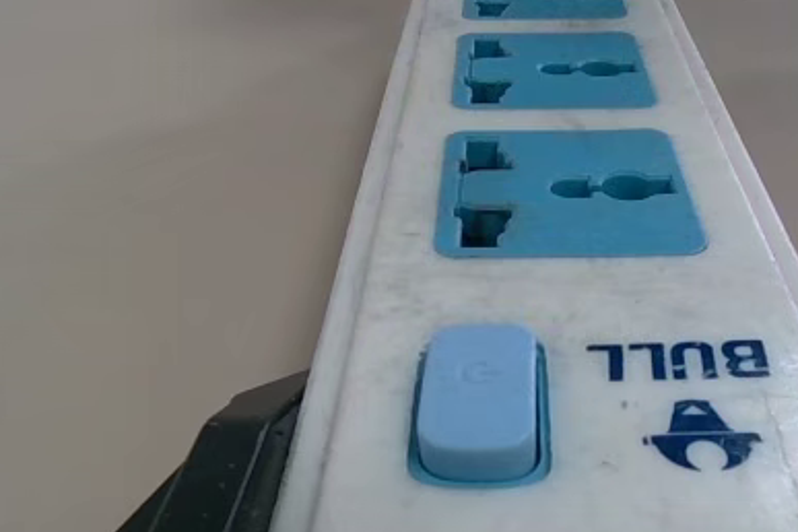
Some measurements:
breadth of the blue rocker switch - 1 cm
